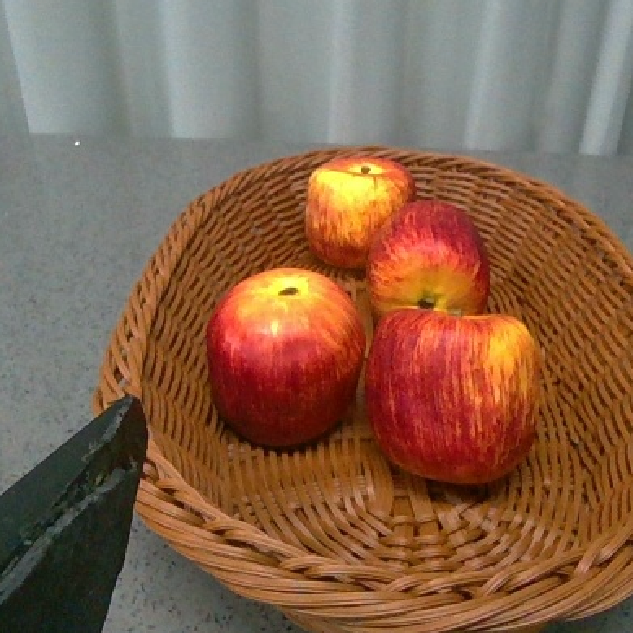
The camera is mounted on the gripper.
> To bring the wicker basket seen at column 580, row 500 to the gripped apple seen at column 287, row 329, is the motion to the right or to the left in the image?
left
> Would a finger opening of 5 inches be too small for the gripped apple? Return a boolean.
false
> Answer down or up: on screen, which way is the gripped apple from the wicker basket seen at column 580, row 500?
up
